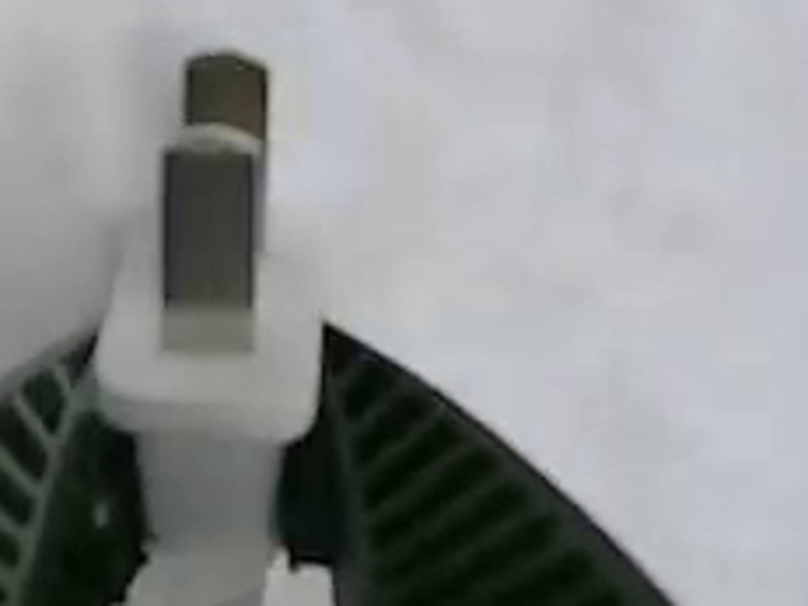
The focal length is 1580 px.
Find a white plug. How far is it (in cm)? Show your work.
Location: (208, 348)
Opposite edges: (99, 397), (316, 397)
Size in pixels = 316 - 99 = 217 px
Actual size ≈ 1.5 cm
Depth = focal length · actual size / size in pixels = 1580 · 1.5 / 217 = 10.9 cm
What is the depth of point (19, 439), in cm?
10.8
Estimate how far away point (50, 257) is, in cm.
12.1
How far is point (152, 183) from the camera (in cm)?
11.8
